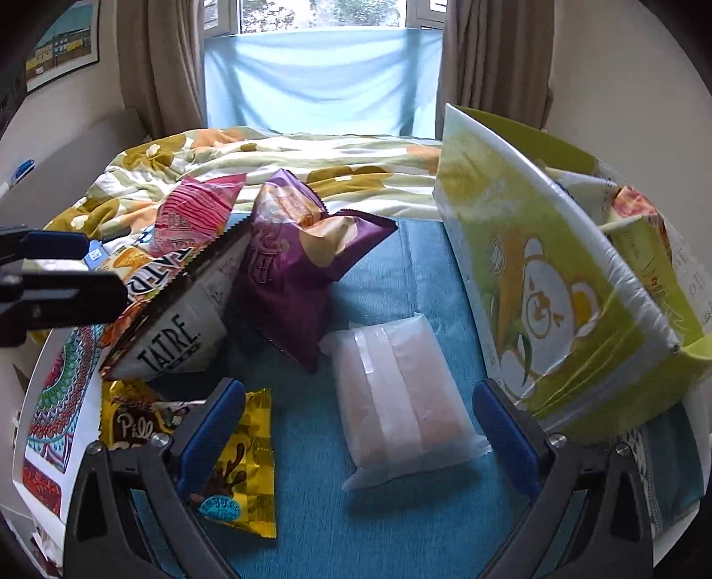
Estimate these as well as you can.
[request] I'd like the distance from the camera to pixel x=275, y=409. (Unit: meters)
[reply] 0.150
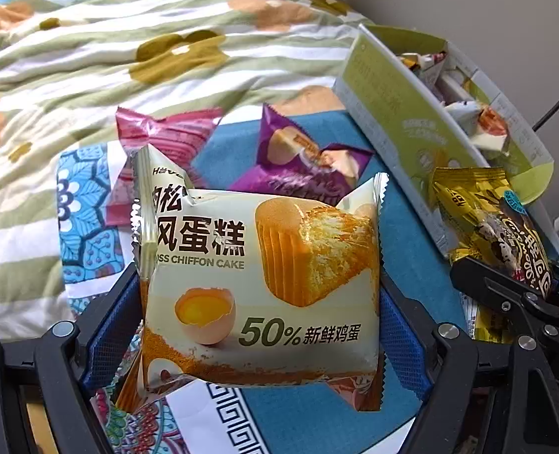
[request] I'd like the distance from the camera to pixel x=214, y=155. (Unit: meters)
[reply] 0.327
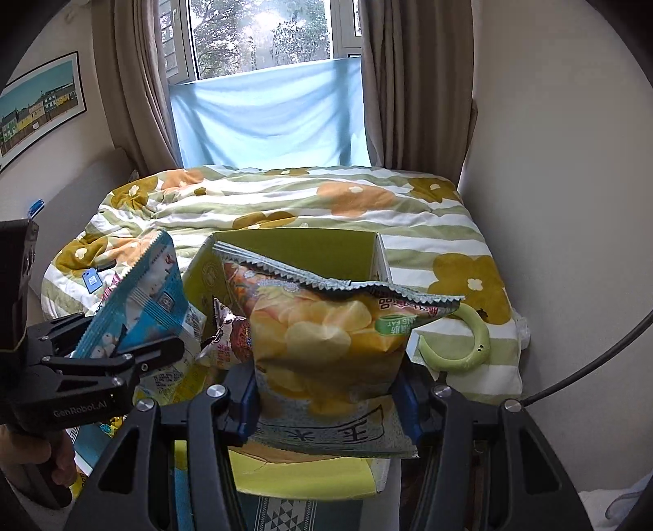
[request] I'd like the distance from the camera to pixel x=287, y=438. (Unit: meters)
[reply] 0.098
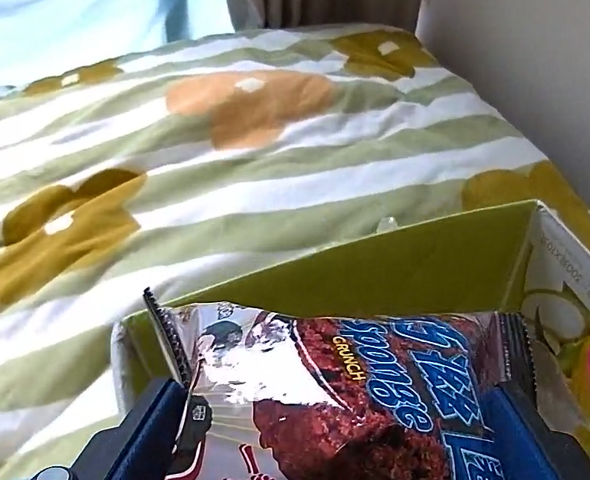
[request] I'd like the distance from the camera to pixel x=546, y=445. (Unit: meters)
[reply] 0.075
